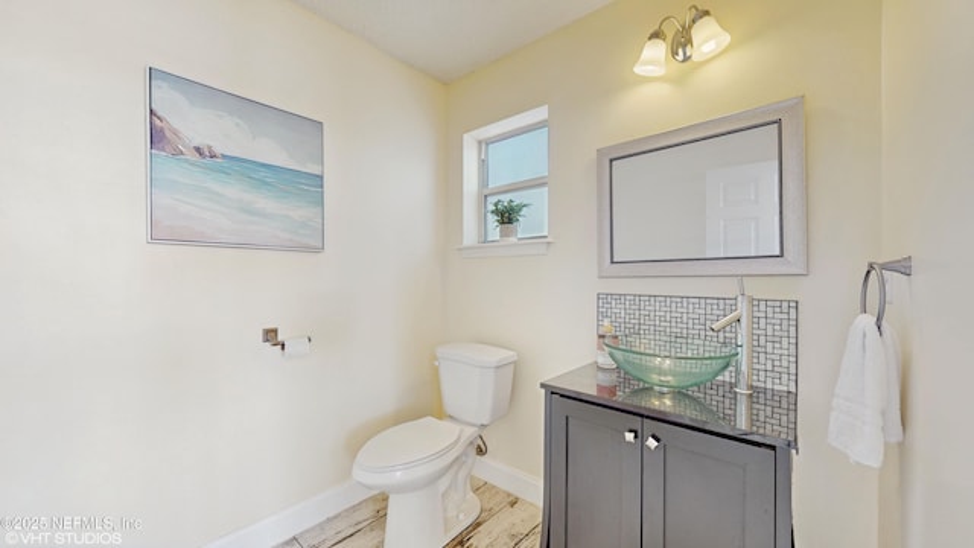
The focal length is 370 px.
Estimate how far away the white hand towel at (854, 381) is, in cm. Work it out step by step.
Endpoints: (861, 313), (855, 463)
Actual span: about 35.7 cm
Apparent span = sqrt((861 - 855)^2 + (463 - 313)^2) = 150 px
Depth = focal length * actual span / apparent span = 370 * 35.7 / 150 = 88.1 cm
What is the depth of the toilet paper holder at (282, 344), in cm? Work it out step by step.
Endpoints: (261, 334), (310, 347)
Actual span: about 22.3 cm
Apparent span = sqrt((310 - 261)^2 + (347 - 334)^2) = 51 px
Depth = focal length * actual span / apparent span = 370 * 22.3 / 51 = 161.8 cm
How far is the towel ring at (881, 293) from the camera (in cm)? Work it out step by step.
Endpoints: (882, 270), (879, 333)
Actual span: about 15.1 cm
Apparent span = sqrt((882 - 879)^2 + (333 - 270)^2) = 63 px
Depth = focal length * actual span / apparent span = 370 * 15.1 / 63 = 88.7 cm
